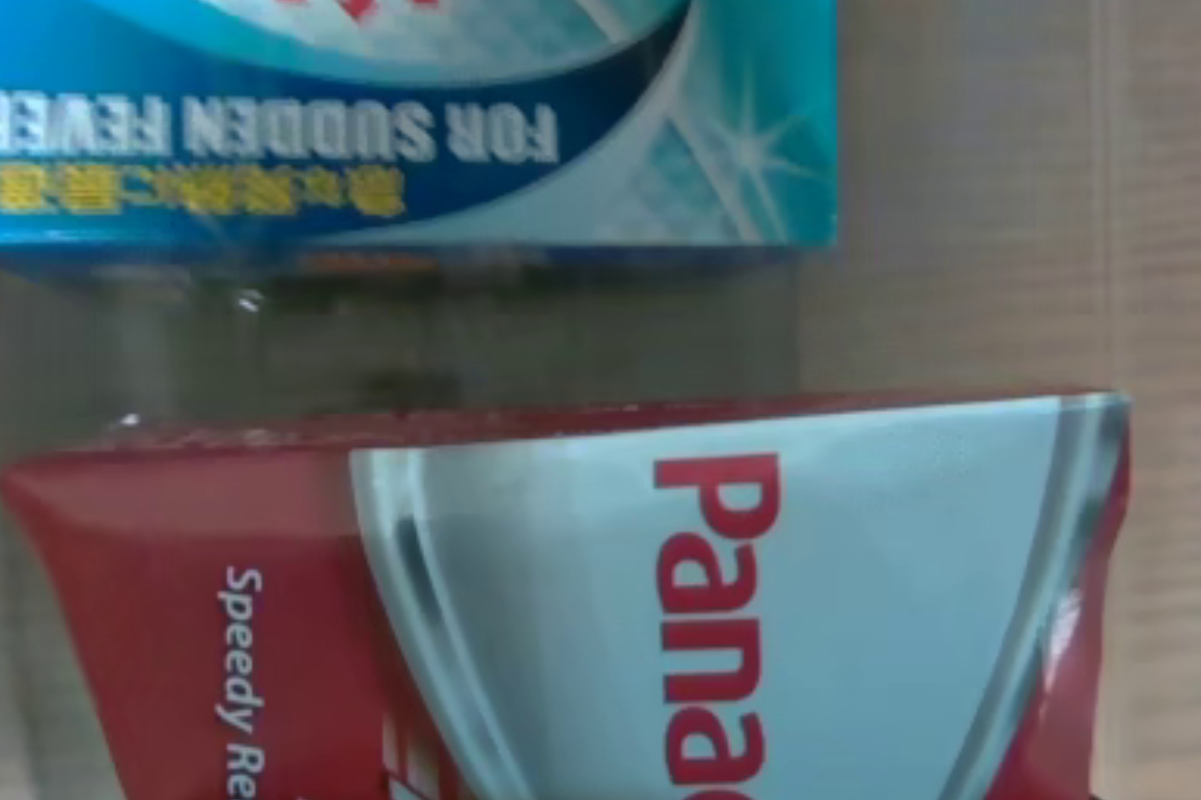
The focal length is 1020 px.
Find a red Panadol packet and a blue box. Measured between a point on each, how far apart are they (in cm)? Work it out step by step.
Red Panadol packet: at (592, 692), depth ≈ 6.7 cm
Blue box: at (225, 85), depth ≈ 11.0 cm
Offset across the image ≈ 7.0 cm
Depth offset = 11.0 − 6.7 = 4.3 cm
Distance = √(offset across the image² + depth offset²) = √(7.0² + 4.3²) = 8.2 cm
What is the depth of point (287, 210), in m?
0.113
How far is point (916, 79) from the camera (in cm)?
15.6
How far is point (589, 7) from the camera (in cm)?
11.7
